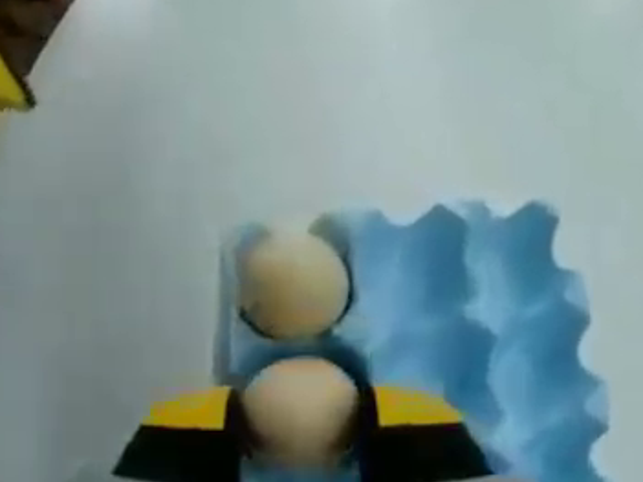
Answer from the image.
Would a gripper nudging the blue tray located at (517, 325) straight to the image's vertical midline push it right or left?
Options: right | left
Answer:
left
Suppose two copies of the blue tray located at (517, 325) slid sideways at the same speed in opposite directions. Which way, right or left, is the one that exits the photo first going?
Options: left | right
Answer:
right
